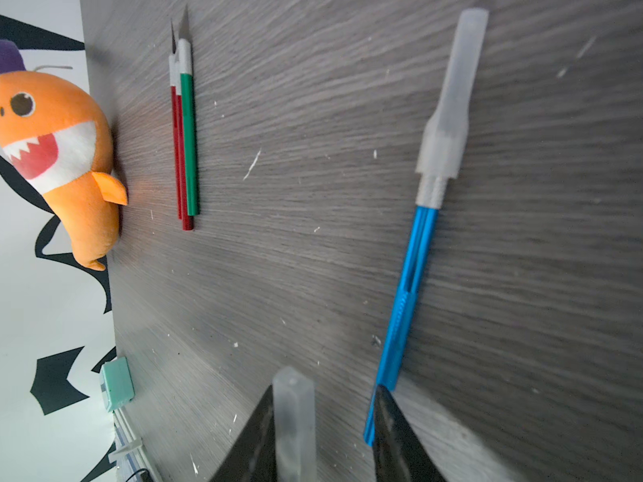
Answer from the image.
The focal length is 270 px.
Is the point at [116, 298] more distant from the camera than 300 mm?
1. Yes 2. No
1.
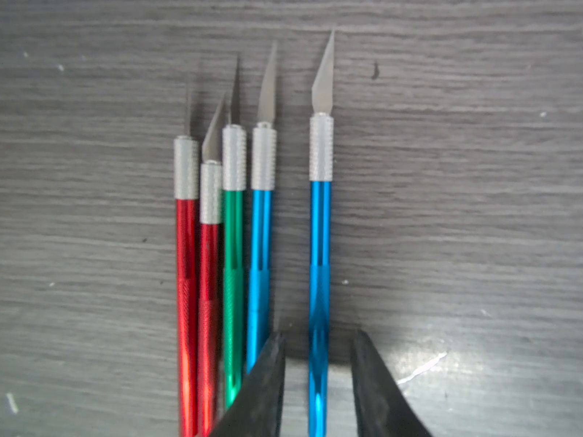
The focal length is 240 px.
Is the bare blue knife near [320, 227] more distant from the camera than 100 mm?
1. No 2. Yes
1.
